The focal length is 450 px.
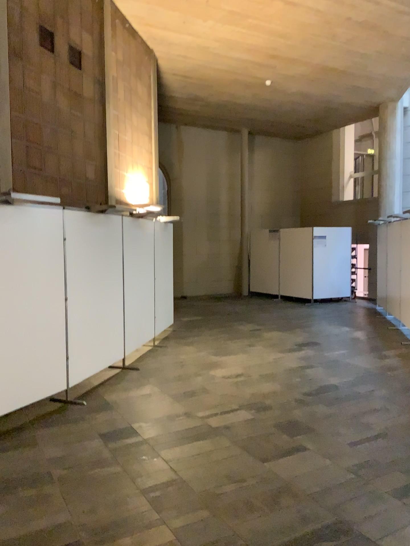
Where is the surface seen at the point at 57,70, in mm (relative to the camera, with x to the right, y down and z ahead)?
(-1579, -2122, 4891)

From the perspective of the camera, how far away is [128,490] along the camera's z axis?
2.86m

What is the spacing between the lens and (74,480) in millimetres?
2992

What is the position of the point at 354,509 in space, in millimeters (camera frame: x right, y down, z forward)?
(883, 1428, 2666)

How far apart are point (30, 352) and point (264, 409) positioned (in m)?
2.20

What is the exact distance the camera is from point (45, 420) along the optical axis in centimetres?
393

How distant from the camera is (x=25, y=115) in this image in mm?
4352

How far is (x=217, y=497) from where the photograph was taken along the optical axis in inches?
110

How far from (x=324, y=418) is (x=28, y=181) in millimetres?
3521

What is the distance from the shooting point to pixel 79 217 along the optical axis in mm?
4738

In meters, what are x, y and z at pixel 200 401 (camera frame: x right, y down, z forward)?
(-0.03, 1.29, 4.38)

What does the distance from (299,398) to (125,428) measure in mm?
1701

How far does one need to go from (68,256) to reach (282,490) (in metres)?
2.94

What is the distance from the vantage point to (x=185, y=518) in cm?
259

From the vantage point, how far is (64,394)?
449 cm

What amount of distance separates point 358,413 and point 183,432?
1.59 meters

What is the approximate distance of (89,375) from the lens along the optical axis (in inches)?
194
